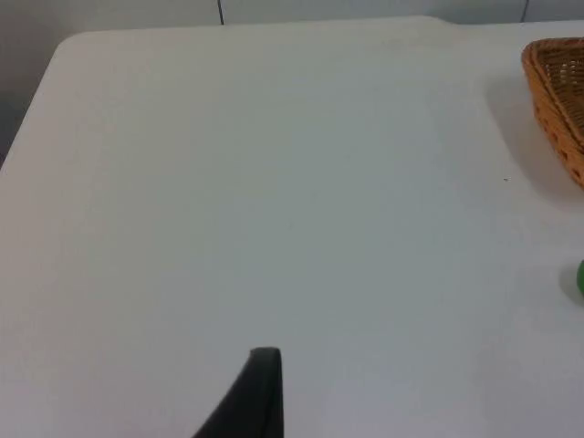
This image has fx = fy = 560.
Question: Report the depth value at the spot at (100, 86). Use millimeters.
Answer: approx. 675 millimeters

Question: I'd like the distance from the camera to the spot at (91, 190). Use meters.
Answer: approx. 0.560 meters

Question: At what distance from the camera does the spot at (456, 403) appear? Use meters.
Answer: approx. 0.404 meters

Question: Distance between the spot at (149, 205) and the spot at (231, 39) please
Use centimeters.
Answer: approx. 29.7 centimeters

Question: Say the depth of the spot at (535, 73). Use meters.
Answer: approx. 0.548 meters

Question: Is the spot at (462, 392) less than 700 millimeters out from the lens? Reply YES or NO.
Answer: YES

